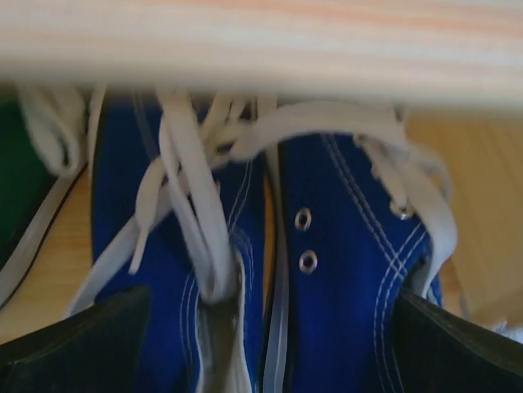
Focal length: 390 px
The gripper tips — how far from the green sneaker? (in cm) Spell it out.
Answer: thirteen centimetres
